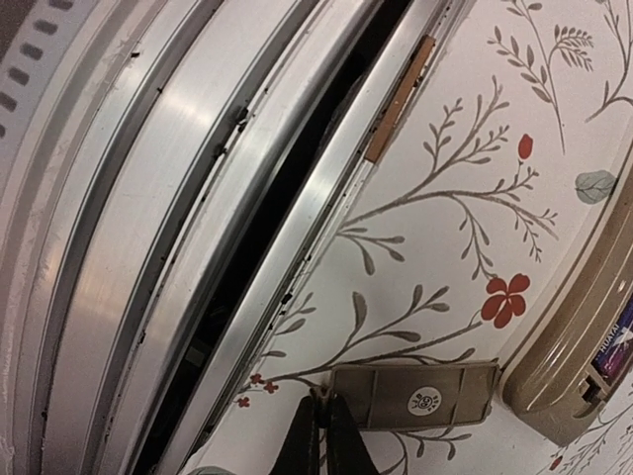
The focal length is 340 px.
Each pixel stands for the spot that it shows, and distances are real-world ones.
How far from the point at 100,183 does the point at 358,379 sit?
0.324ft

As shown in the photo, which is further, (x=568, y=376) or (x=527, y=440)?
(x=527, y=440)

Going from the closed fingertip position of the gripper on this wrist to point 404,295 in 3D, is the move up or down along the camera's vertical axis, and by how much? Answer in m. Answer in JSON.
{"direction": "up", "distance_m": 0.035}

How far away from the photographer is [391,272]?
9.3 centimetres

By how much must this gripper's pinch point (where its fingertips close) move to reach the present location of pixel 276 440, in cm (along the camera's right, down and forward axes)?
(-1.5, 1.6, 0.3)

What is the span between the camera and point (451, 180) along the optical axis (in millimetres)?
92

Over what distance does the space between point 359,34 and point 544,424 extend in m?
0.13

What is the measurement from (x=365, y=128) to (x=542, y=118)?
0.06 meters

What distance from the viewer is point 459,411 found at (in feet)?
0.31

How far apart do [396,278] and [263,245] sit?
0.127 feet

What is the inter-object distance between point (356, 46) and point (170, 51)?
0.06 metres

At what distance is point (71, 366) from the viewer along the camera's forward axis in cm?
9.3

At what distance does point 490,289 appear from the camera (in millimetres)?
94

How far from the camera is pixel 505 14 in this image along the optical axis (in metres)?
0.09

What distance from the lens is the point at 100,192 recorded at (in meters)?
0.09

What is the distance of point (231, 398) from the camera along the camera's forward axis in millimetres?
96

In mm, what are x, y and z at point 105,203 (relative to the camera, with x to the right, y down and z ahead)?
(-65, -10, 89)

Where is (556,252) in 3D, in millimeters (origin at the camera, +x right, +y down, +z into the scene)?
(80, 6, 94)

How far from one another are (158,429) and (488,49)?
172 millimetres

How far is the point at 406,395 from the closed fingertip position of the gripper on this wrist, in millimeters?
26

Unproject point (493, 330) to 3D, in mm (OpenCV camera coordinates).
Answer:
(56, 30, 95)

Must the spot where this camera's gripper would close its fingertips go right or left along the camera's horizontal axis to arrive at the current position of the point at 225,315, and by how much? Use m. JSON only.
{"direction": "left", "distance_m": 0.029}

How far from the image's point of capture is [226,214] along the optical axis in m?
0.09

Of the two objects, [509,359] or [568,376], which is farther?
[509,359]
